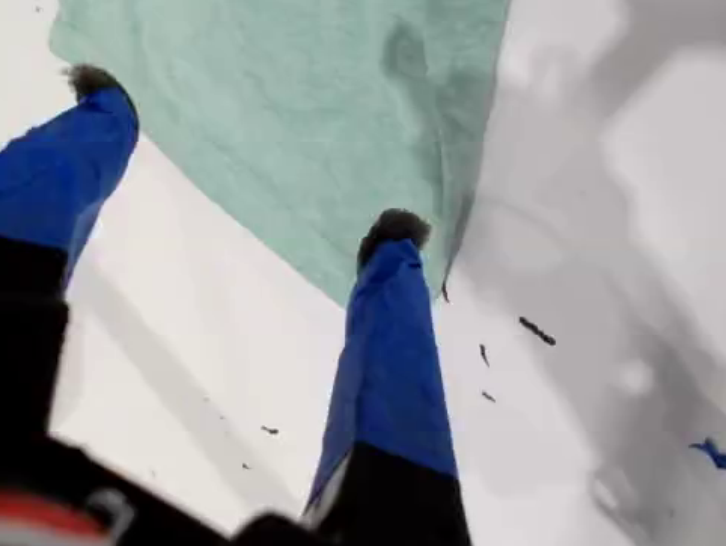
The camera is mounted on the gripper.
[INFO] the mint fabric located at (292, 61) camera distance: 0.305 m
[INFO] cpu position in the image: Not in this picture
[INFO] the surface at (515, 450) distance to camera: 0.284 m
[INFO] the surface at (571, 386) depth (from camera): 0.268 m
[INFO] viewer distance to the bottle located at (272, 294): Not in the image
